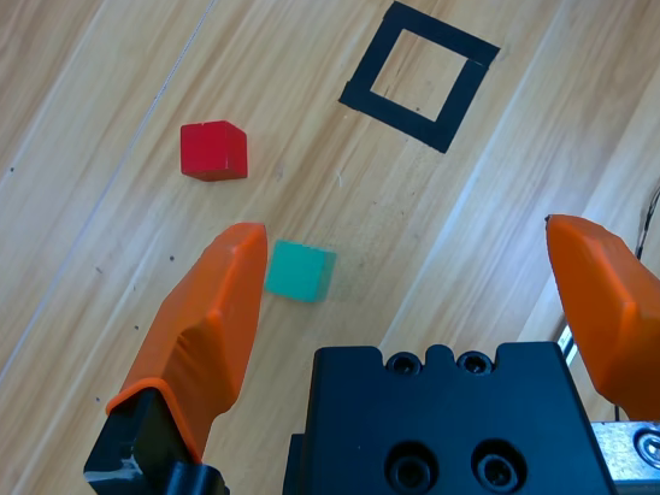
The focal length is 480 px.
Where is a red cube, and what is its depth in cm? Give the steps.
Location: (214, 149)
Endpoints: (181, 151), (246, 151)
Size in the image = 246 - 181 = 65 px
Actual size ≈ 5.1 cm
Distance = focal length · actual size / size in the image = 480 · 5.1 / 65 = 37.7 cm
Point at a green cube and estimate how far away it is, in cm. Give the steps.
Location: (296, 271)
Endpoints: (293, 298), (307, 245)
Size in the image = √((307 - 293)² + (298 - 245)²) = 55 px
Actual size ≈ 4.1 cm
Distance = focal length · actual size / size in the image = 480 · 4.1 / 55 = 35.8 cm
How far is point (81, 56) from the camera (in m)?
0.448
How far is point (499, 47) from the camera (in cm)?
39.7
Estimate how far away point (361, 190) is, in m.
0.398
